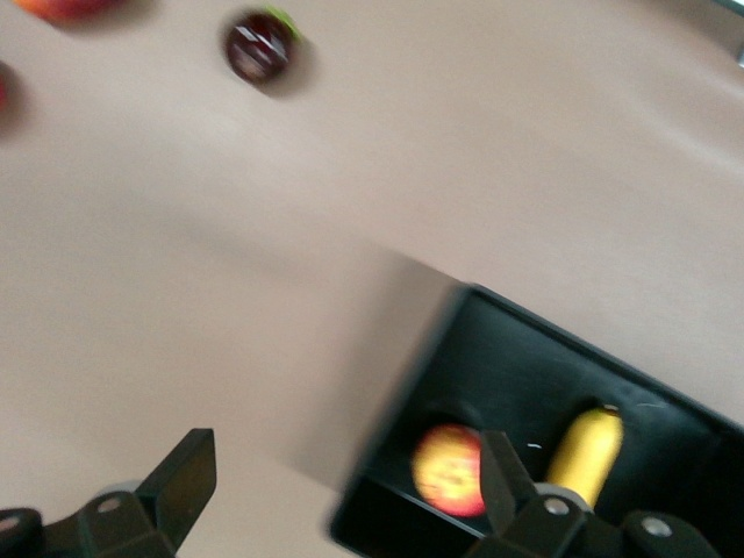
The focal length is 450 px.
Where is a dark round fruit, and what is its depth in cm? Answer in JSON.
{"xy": [259, 43], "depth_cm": 37.2}
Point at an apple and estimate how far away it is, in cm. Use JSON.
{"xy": [445, 464], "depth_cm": 38.6}
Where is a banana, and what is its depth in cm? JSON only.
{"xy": [587, 450], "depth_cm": 40.1}
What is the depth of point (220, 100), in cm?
42.5
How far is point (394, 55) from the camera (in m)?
0.410
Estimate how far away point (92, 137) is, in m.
0.439
